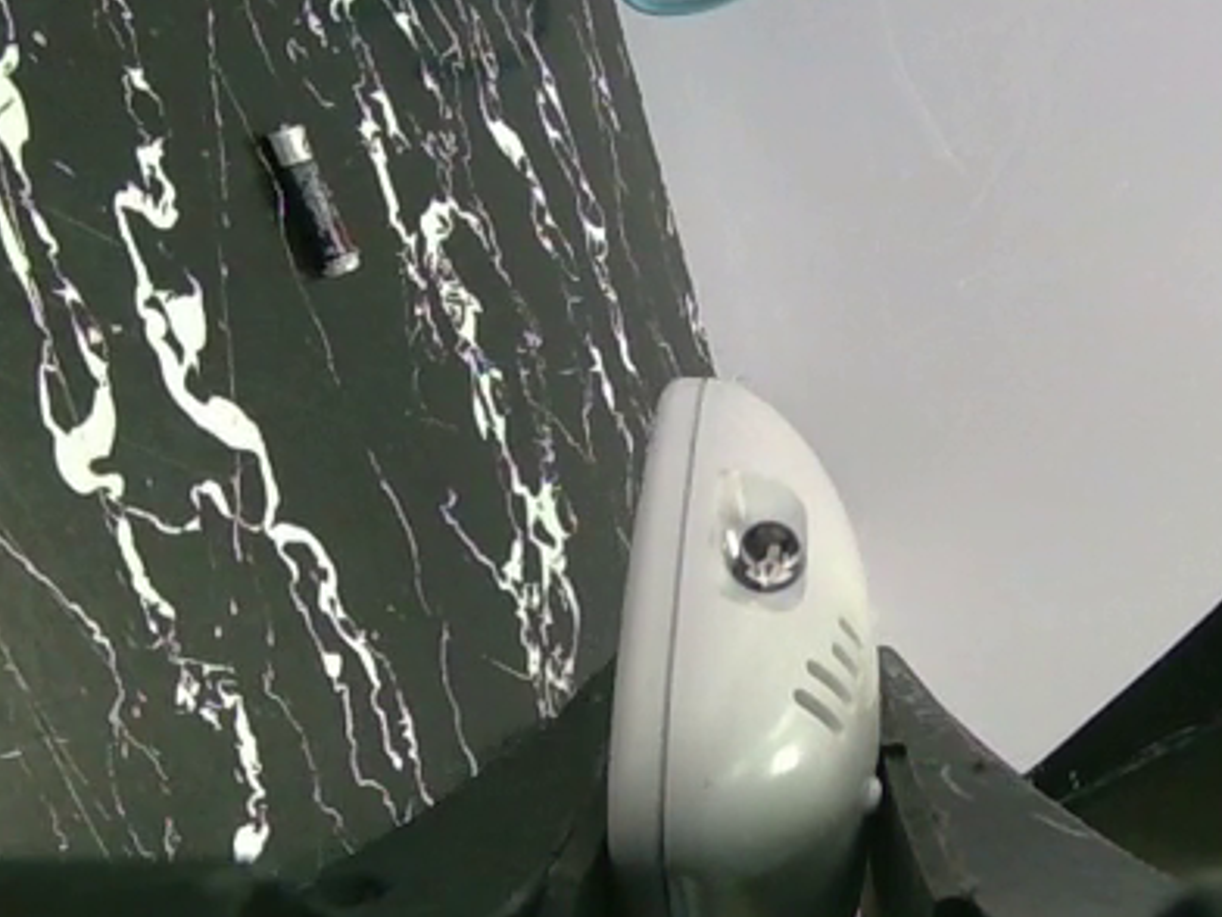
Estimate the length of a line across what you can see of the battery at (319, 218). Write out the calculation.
Physical size ~ 4.3 cm
Opposite edges: (280, 126), (343, 273)
Size in the image = sqrt((343 - 280)**2 + (273 - 126)**2) = 160 px
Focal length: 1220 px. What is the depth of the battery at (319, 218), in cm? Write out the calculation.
Distance = focal length * physical size / size in the image = 1220 * 4.3 / 160 = 32.8 cm
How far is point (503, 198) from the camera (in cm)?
47.4
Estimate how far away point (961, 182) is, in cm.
69.0
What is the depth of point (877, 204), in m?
0.704
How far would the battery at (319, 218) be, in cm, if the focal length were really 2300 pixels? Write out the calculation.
Distance = focal length * physical size / size in the image = 2300 * 4.3 / 160 = 61.8 cm
